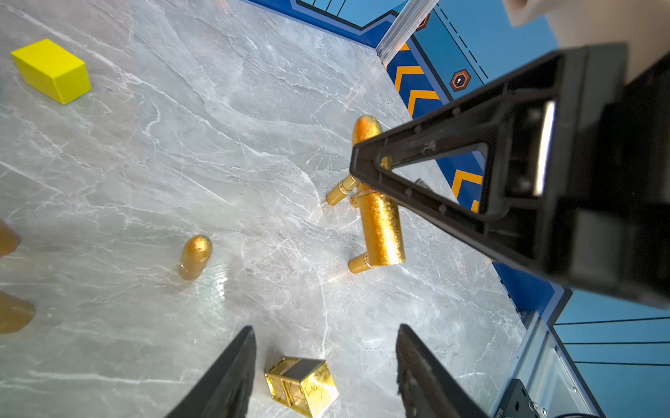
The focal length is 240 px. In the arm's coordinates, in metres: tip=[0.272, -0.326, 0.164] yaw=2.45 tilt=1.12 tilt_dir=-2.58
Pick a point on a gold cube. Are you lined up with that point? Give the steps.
Gold cube: at (301, 382)
Going straight down, the gripper lands at: (234, 348)
Offset right in the image ~ 0.028 m
Offset up in the image ~ -0.020 m
Image right, in the arm's axes = (cos(yaw), sin(yaw)) = (cos(2.45), sin(2.45)) = (-0.770, 0.638)
Image up, in the arm's axes = (-sin(yaw), cos(yaw)) = (-0.638, -0.770)
Move = offset right * image right + offset up * image up = 0.028 * (-0.770, 0.638) + (-0.020) * (-0.638, -0.770) = (-0.009, 0.033) m
Goal = tip + move = (0.272, -0.326) + (-0.009, 0.033) = (0.263, -0.293) m
Distance to move = sqrt((-0.009)**2 + 0.033**2) = 0.034 m
Lined up (within 0.02 m)? 0.034 >= 0.02, so no
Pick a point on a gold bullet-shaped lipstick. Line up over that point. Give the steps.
Gold bullet-shaped lipstick: at (196, 253)
Going straight down, the gripper lands at: (234, 348)
Offset right in the image ~ -0.051 m
Offset up in the image ~ 0.047 m
Image right, in the arm's axes = (cos(yaw), sin(yaw)) = (cos(2.45), sin(2.45)) = (-0.770, 0.638)
Image up, in the arm's axes = (-sin(yaw), cos(yaw)) = (-0.638, -0.770)
Move = offset right * image right + offset up * image up = -0.051 * (-0.770, 0.638) + 0.047 * (-0.638, -0.770) = (0.009, -0.069) m
Goal = tip + move = (0.272, -0.326) + (0.009, -0.069) = (0.281, -0.395) m
Distance to move = sqrt(0.009**2 + (-0.069)**2) = 0.070 m
Lined up already (within 0.02 m)? 0.070 >= 0.02, so no
